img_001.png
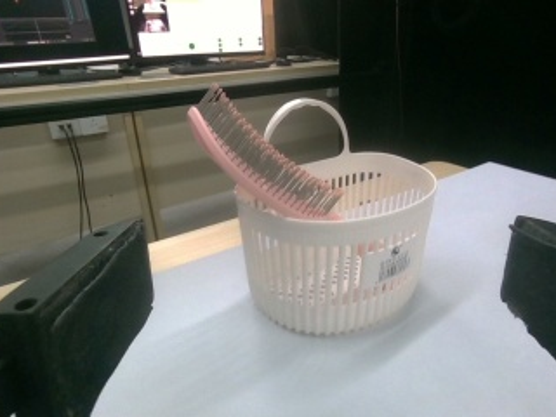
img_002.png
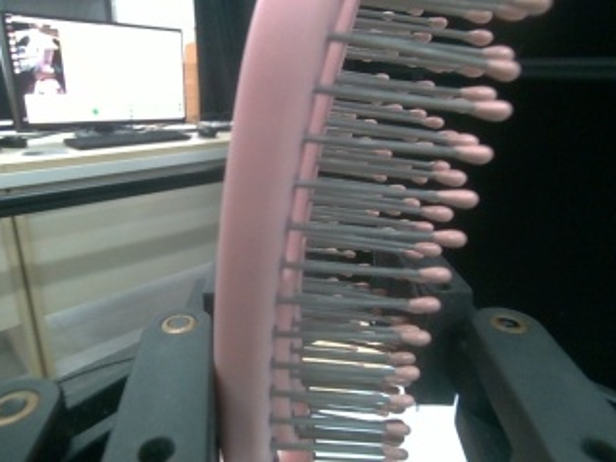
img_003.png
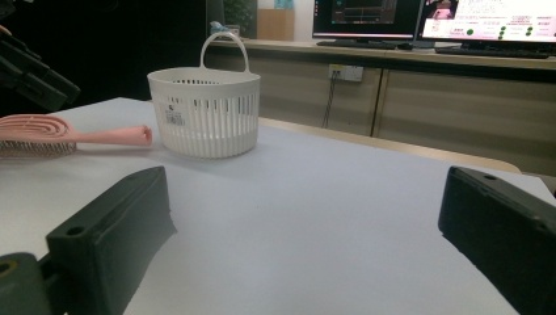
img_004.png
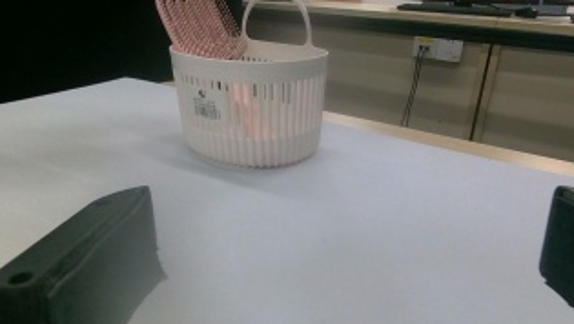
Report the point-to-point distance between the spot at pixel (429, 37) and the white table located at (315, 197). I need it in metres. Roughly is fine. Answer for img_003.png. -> 1.6 m
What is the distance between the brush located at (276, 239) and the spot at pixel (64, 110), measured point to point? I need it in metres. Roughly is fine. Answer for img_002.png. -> 1.7 m
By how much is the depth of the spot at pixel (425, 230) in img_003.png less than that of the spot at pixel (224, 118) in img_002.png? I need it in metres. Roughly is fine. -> 1.8 m
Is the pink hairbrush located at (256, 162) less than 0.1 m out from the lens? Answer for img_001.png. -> no
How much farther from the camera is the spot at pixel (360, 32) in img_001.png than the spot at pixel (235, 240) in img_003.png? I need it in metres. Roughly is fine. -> 1.1 m
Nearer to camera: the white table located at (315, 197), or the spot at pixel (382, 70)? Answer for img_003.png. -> the white table located at (315, 197)
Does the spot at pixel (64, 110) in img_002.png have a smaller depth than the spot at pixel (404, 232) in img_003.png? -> no
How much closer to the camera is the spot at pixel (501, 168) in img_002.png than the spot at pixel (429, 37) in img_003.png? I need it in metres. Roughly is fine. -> 0.5 m
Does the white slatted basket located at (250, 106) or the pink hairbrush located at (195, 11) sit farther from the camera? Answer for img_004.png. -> the pink hairbrush
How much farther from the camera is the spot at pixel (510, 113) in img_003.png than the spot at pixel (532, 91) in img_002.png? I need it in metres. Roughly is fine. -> 0.3 m
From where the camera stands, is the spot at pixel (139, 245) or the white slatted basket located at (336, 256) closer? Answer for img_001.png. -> the spot at pixel (139, 245)
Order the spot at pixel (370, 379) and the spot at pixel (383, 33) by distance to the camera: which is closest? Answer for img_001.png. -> the spot at pixel (370, 379)
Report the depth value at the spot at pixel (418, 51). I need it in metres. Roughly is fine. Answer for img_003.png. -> 1.4 m
